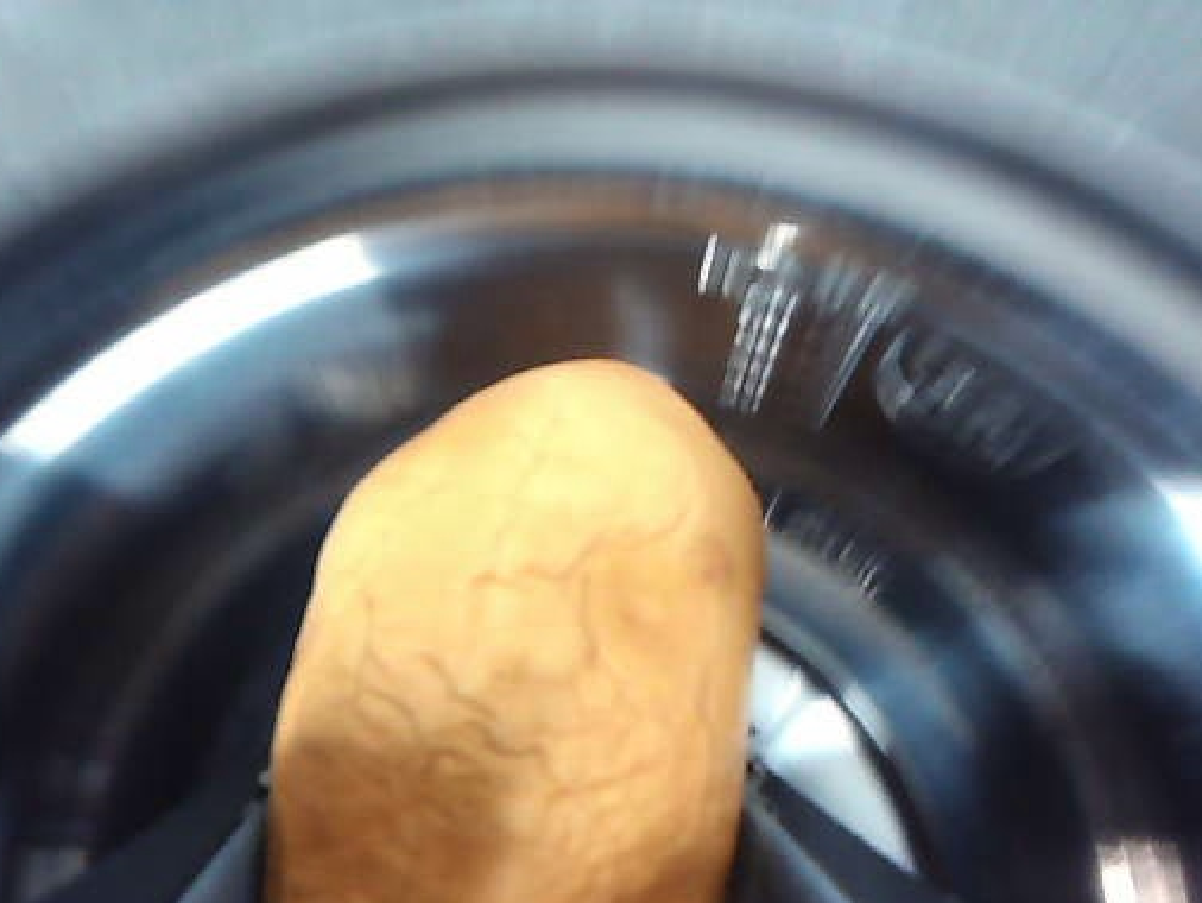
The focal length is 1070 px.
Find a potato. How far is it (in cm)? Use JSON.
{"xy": [521, 740], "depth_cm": 9.4}
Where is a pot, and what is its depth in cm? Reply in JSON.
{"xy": [96, 476], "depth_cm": 17.0}
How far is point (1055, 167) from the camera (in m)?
0.13
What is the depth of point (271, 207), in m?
0.15
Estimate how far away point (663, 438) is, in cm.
11.0
